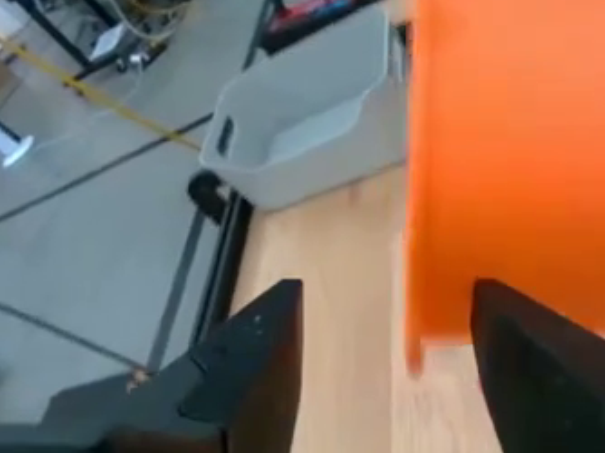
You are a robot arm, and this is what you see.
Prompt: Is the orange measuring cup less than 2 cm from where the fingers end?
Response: No

